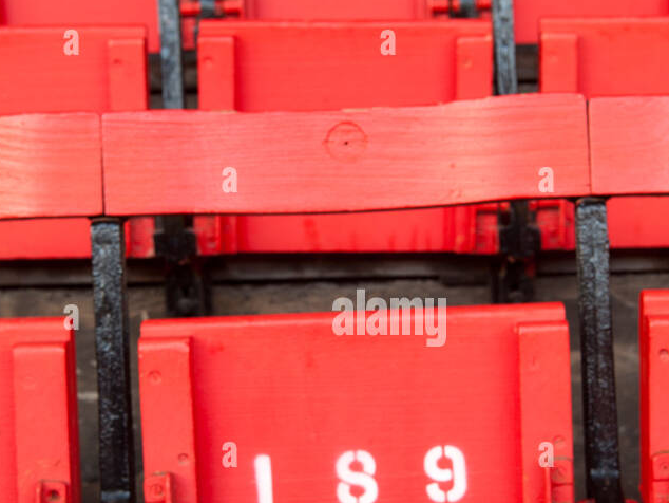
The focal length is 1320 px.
(1) What's the real length of the red painted plank at (341, 156), longest dimension? Use a full sentence.
Solution: Measured along its longest side, the red painted plank at (341, 156) is about 0.45 metres.
(2) Can u tell how long the white painted number at (365, 478) is
Use a full sentence.
Solution: Measured along its longest side, the white painted number at (365, 478) is about 0.20 metres.
